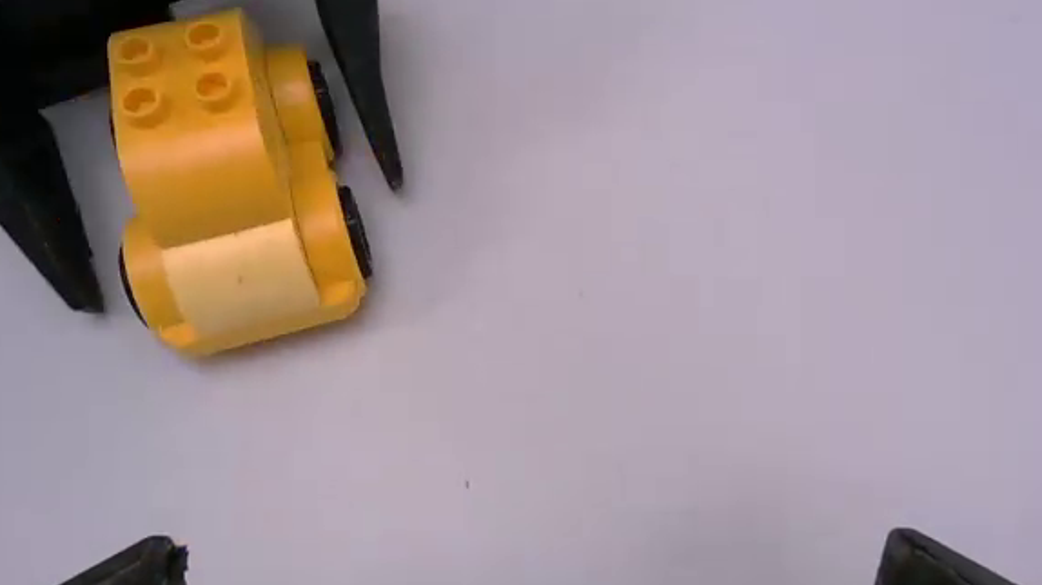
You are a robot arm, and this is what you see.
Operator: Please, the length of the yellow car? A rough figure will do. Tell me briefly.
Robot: Best guess, 0.08 m.
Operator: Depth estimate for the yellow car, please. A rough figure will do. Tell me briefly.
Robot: Close to 0.16 m.
